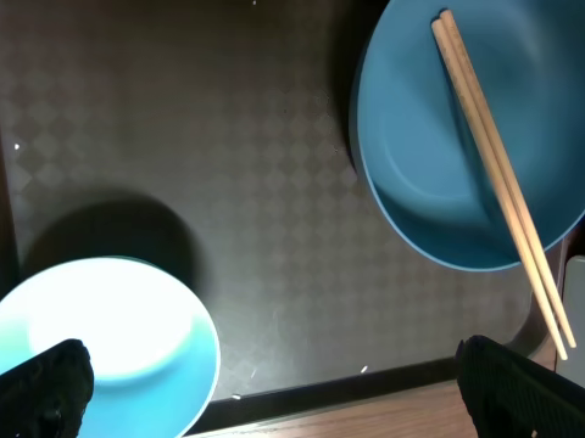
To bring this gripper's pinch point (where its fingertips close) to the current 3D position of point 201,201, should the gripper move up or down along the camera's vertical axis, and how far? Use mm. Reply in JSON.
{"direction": "up", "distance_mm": 45}

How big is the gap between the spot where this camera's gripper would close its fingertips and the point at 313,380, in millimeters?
217

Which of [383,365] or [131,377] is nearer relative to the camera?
[131,377]

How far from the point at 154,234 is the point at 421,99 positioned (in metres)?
0.20

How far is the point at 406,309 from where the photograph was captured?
309 mm

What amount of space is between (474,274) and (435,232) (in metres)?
0.07

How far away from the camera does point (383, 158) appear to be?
277 mm

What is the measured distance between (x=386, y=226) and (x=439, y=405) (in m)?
0.17

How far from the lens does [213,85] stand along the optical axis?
0.24m

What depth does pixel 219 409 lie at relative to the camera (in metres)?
0.27

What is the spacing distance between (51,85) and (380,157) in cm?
20.6

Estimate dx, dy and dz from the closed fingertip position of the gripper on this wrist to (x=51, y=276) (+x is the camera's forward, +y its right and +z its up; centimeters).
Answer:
(9.1, -11.2, 0.6)

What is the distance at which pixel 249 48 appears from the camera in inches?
9.42

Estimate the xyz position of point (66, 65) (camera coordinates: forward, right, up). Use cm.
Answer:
(21.0, -12.5, 8.5)

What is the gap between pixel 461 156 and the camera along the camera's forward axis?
0.982 ft

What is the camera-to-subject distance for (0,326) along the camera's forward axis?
7.36 inches

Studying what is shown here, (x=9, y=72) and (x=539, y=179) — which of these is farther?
(x=539, y=179)

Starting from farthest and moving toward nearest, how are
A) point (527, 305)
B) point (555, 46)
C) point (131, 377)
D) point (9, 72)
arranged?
1. point (527, 305)
2. point (555, 46)
3. point (131, 377)
4. point (9, 72)

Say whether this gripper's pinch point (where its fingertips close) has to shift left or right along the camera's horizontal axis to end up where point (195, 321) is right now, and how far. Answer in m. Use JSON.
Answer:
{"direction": "left", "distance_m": 0.051}

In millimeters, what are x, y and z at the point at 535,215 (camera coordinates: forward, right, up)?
(296, 176, 2)

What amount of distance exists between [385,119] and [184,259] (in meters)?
0.16

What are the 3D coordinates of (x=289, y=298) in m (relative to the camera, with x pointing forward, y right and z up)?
(0.276, -0.003, -0.055)

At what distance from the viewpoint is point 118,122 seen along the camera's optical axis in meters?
0.22

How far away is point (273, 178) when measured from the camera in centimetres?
25.8

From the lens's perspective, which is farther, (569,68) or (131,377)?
(569,68)

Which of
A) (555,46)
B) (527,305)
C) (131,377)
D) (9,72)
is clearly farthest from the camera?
(527,305)

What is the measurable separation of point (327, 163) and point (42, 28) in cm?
18.2
